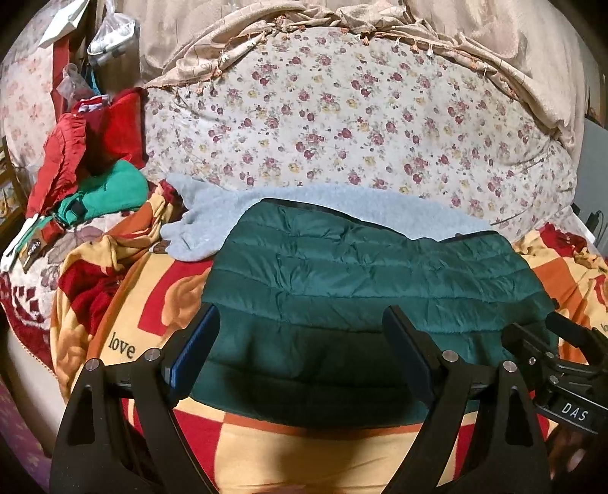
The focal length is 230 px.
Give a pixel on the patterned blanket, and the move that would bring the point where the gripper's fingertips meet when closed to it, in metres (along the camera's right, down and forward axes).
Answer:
(288, 452), offset (-0.012, 0.156, 0.034)

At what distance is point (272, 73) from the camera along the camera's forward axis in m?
0.463

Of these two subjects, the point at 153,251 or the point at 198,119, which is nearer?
the point at 153,251

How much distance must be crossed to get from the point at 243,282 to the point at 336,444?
18.6 centimetres

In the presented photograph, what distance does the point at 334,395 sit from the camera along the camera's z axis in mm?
152

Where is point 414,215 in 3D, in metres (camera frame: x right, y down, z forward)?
(0.233, -0.076, 0.447)

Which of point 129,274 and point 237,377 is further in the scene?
point 129,274

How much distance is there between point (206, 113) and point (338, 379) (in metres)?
0.679

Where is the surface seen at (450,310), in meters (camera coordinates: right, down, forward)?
(0.134, 0.053, 0.178)

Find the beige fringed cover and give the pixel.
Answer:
(474, 41)

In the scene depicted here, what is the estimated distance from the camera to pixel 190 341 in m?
0.080

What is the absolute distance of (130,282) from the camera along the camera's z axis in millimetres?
321

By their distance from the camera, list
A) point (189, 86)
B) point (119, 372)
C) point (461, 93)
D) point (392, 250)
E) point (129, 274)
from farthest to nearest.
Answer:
1. point (189, 86)
2. point (461, 93)
3. point (129, 274)
4. point (392, 250)
5. point (119, 372)

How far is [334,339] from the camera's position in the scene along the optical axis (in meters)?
0.174

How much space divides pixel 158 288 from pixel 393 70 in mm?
680

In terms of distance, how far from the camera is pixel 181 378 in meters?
0.067

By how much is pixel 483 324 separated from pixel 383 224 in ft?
1.002

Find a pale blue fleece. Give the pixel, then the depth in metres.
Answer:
[213,227], 0.463 metres

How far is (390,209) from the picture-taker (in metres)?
0.454

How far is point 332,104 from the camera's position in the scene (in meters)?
0.475
